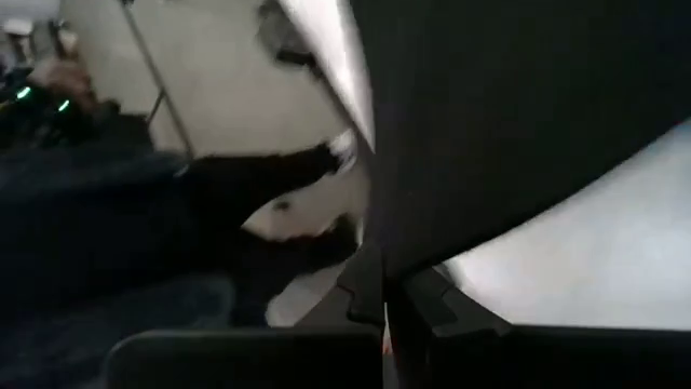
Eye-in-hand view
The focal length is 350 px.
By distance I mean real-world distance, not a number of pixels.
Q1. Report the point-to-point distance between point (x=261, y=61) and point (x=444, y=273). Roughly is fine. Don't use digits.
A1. One hundred fifty-five centimetres

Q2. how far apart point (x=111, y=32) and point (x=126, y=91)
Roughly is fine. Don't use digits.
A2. Fifty centimetres

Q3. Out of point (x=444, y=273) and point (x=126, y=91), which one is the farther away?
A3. Point (x=126, y=91)

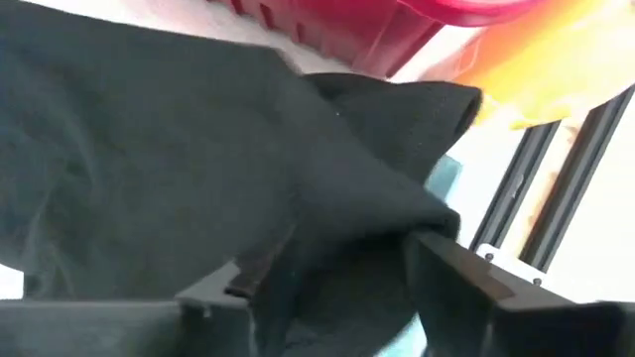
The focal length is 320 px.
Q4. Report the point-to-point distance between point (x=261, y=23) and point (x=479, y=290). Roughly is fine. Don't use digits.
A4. Thirty-one centimetres

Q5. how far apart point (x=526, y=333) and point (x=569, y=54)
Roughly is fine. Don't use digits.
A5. Seventeen centimetres

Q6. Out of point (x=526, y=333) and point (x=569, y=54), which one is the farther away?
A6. Point (x=569, y=54)

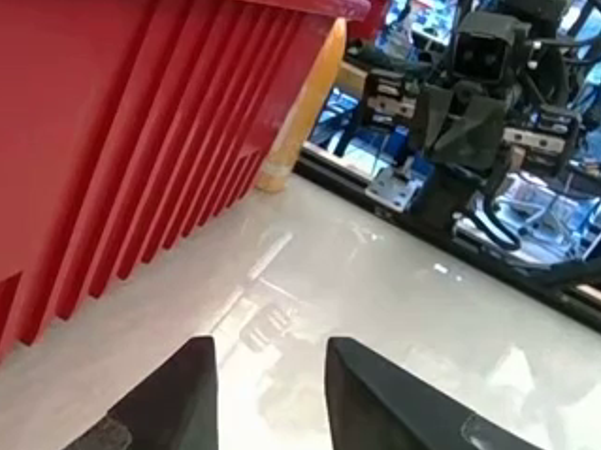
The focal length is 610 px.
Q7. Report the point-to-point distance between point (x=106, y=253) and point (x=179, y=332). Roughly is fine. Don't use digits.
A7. Eight centimetres

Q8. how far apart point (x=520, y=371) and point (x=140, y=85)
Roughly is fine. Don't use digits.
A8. Forty-three centimetres

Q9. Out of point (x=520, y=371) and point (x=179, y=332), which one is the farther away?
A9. Point (x=520, y=371)

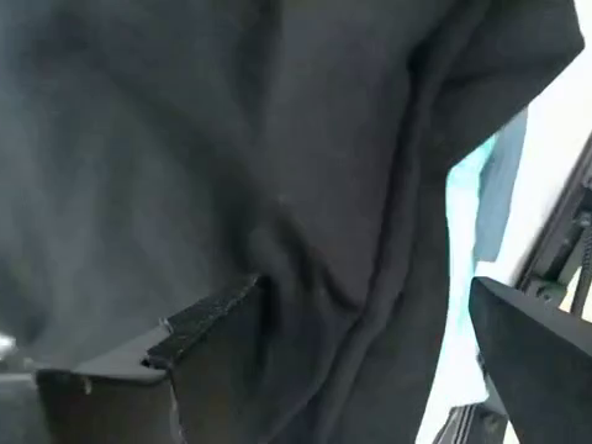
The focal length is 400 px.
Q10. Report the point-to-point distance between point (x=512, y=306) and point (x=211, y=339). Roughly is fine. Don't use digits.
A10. Six centimetres

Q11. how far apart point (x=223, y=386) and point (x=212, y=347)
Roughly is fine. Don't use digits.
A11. One centimetre

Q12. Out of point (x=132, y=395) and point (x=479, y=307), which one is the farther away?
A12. Point (x=479, y=307)

